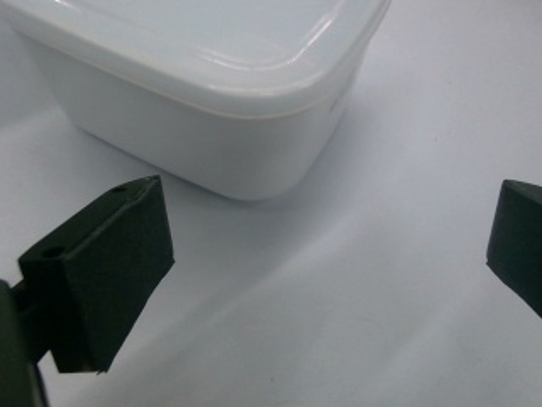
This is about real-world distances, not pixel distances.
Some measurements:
The distance from the spot at pixel (500, 346) to the spot at pixel (419, 229) is 5.3 cm.
The image puts the spot at pixel (403, 314) at a depth of 13.3 cm.
The spot at pixel (442, 256) sits 14.6 cm from the camera.
The spot at pixel (486, 311) and the spot at pixel (403, 314) are 3.4 cm apart.
The straight-line distance between the spot at pixel (231, 301) and the spot at pixel (337, 243) is 4.7 cm.
The spot at pixel (419, 229) lies at roughly 15.2 cm from the camera.
The camera is separated from the spot at pixel (486, 311) by 13.5 cm.
The depth of the spot at pixel (500, 346) is 12.8 cm.
